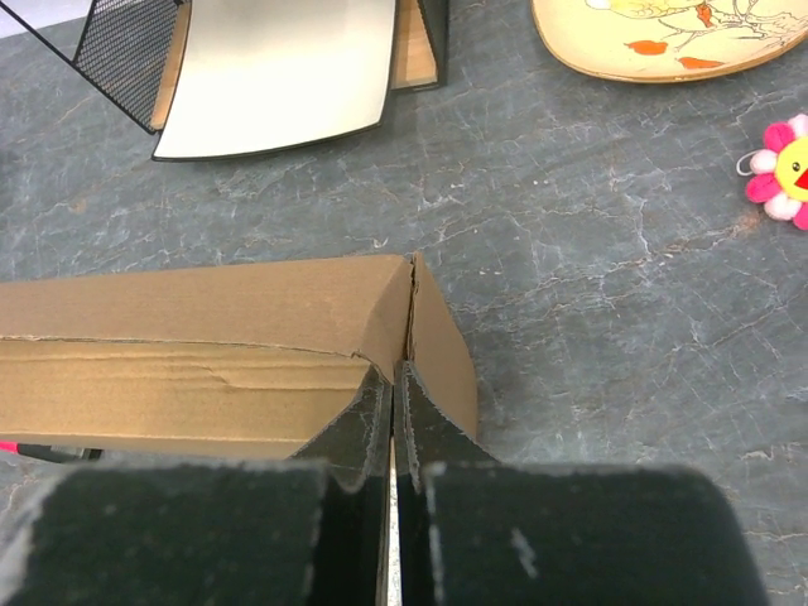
The pink-capped black marker at x=46, y=453: which way does the flower toy at x=778, y=186 have to move to get there, right or left?
Left.
Which way does the flower toy at x=778, y=186 have to go in the picture to reach the pink-capped black marker at x=46, y=453? Up or down?
Down.
